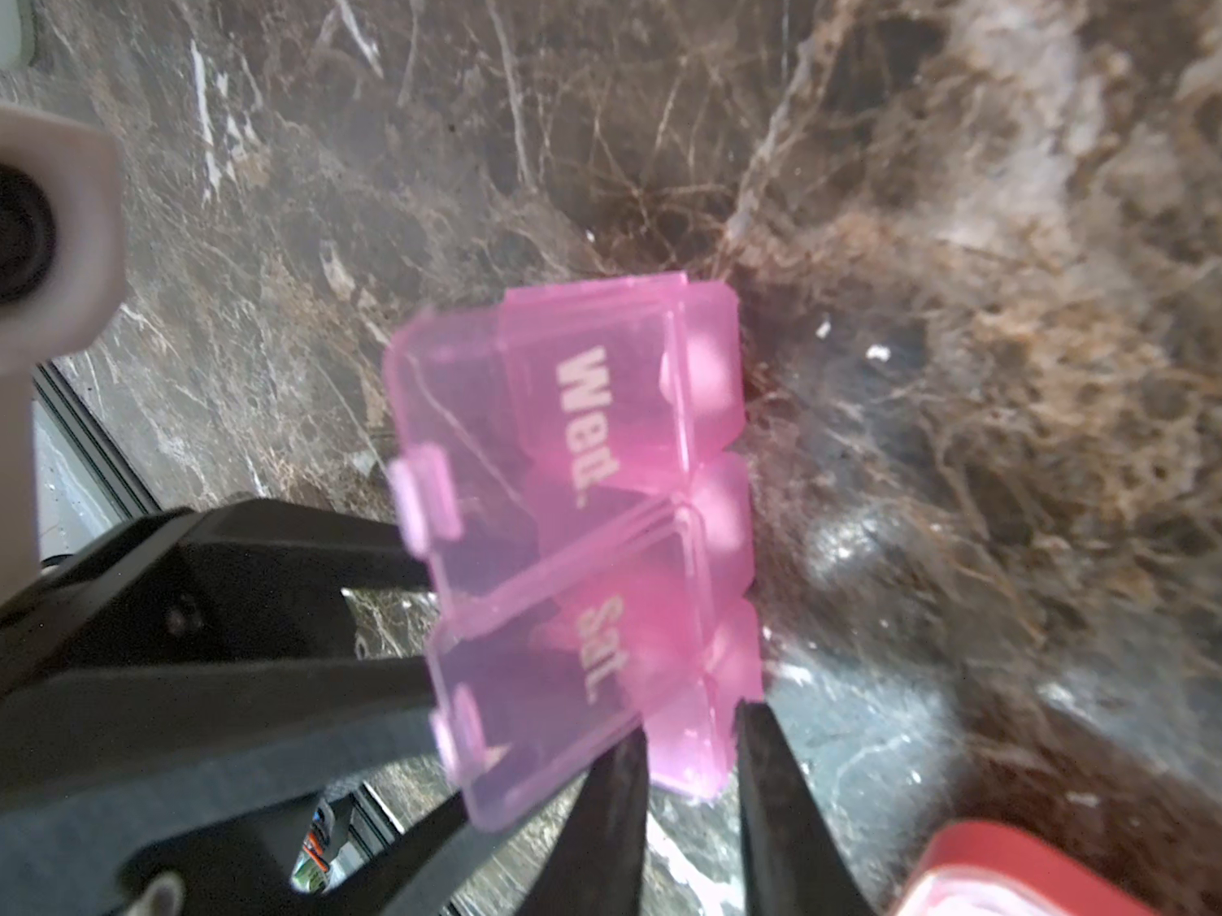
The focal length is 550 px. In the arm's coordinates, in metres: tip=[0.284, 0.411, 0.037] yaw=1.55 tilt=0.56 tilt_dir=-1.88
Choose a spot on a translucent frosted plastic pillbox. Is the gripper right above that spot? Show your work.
Translucent frosted plastic pillbox: at (621, 663)
Where the gripper would land: (704, 723)
Error right in the image ≈ -0.006 m
Error up in the image ≈ 0.019 m
Image right, in the arm's axes = (cos(yaw), sin(yaw)) = (cos(1.55), sin(1.55)) = (0.021, 1.000)
Image up, in the arm's axes = (-sin(yaw), cos(yaw)) = (-1.000, 0.021)
Move = error right × image right + error up × image up = -0.006 × (0.021, 1.000) + 0.019 × (-1.000, 0.021) = (-0.019, -0.006) m
Goal = tip + move = (0.284, 0.411) + (-0.019, -0.006) = (0.265, 0.405) m
Length of the move = √((-0.019)² + (-0.006)²) = 0.01992 m
Lined up (within 0.02 m)? 0.01992 < 0.02, so yes
